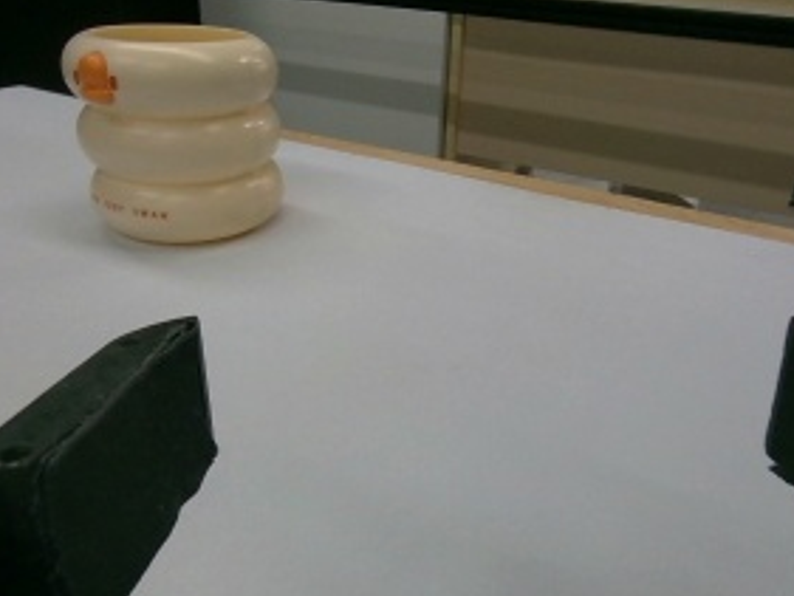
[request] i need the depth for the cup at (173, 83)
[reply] about 11.2in
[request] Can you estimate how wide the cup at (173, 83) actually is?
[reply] about 3.9in
